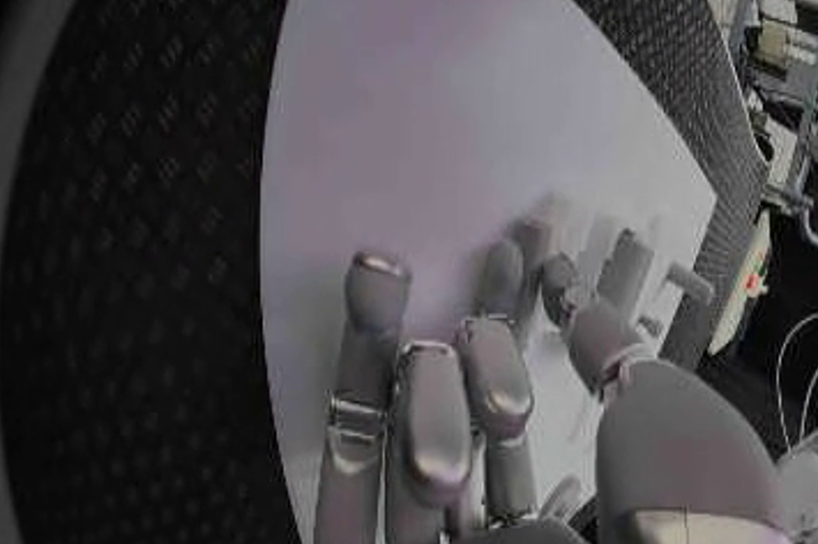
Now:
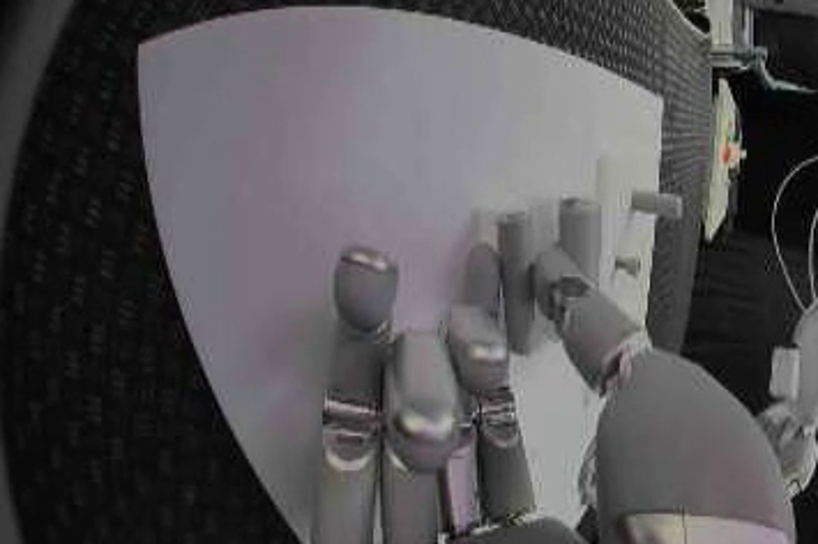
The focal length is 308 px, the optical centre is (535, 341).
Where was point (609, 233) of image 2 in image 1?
[646, 287]
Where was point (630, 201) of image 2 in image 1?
[667, 270]
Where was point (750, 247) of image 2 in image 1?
[747, 380]
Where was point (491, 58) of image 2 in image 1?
[597, 64]
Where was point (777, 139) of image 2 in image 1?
[799, 289]
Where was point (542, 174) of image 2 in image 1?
[604, 194]
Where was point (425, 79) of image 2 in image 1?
[541, 42]
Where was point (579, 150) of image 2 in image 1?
[639, 195]
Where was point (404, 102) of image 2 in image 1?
[518, 49]
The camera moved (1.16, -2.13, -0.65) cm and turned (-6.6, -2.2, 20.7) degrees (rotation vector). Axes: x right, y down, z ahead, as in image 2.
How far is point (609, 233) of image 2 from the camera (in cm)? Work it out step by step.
Match in image 1: (646, 287)
Lens distortion: too large to triangulate
Estimated depth ~ 22.9 cm
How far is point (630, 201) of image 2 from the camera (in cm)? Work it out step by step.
Match in image 1: (667, 270)
Lens distortion: too large to triangulate
Estimated depth ~ 25.4 cm
